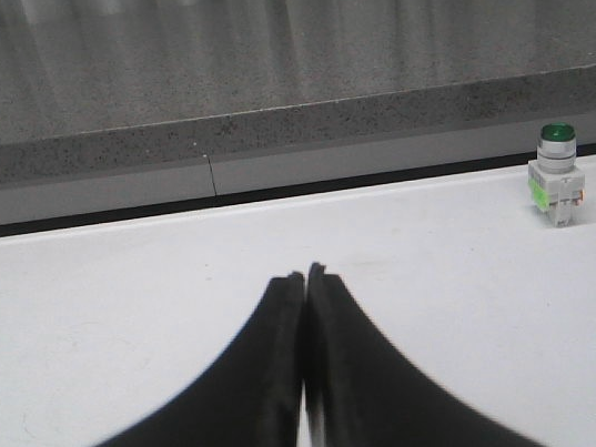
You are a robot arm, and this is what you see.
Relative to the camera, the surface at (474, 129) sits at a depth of 51.7 cm.
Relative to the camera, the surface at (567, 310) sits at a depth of 36.9 cm.
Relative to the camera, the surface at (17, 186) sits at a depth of 51.4 cm.
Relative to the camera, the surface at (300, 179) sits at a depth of 54.5 cm.
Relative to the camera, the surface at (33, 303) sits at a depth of 44.6 cm.
